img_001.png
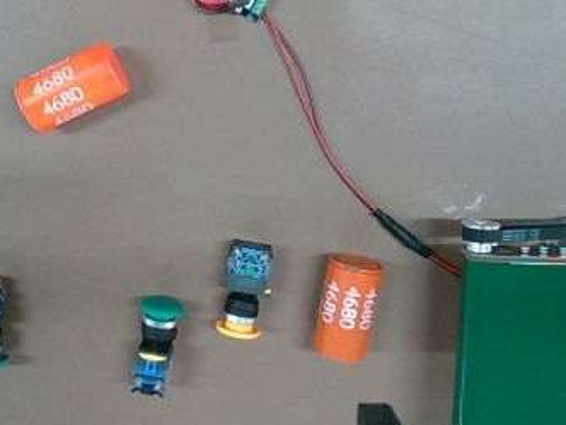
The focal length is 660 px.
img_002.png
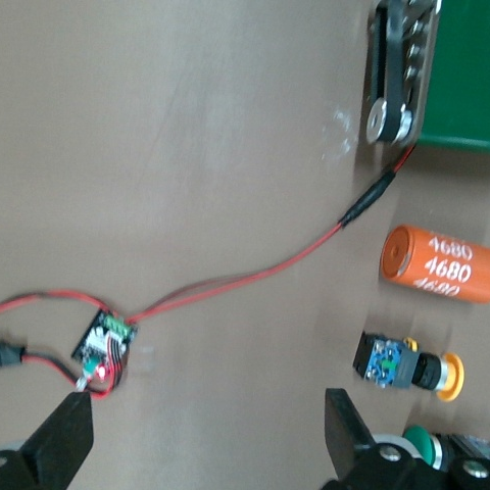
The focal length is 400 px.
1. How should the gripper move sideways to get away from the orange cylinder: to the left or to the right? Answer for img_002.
left
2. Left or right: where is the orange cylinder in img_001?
left
